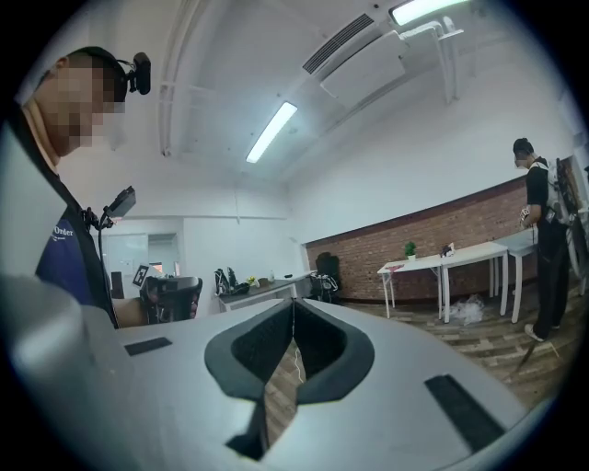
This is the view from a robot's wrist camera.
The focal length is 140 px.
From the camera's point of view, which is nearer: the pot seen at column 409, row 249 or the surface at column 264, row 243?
The pot seen at column 409, row 249

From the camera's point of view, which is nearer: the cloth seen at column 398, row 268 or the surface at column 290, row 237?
The cloth seen at column 398, row 268

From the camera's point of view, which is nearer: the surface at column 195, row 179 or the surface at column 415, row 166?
The surface at column 415, row 166

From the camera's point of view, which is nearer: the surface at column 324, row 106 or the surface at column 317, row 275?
The surface at column 324, row 106

